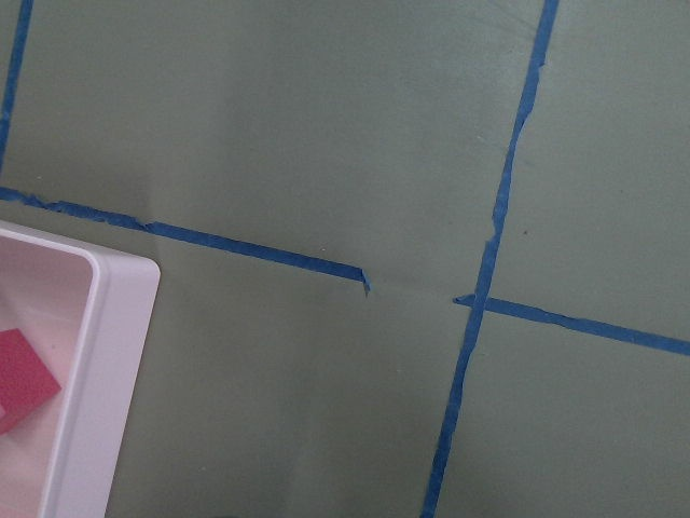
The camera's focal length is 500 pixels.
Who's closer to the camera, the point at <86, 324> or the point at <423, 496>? the point at <86, 324>
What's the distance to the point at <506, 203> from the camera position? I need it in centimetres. 36.9 cm
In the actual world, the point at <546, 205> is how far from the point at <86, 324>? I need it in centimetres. 31.7 cm
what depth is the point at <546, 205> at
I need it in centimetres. 36.7 cm
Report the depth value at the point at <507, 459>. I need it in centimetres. 37.1 cm
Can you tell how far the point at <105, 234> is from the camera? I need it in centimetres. 39.4 cm
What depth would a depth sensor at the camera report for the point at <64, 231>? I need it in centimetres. 39.7 cm
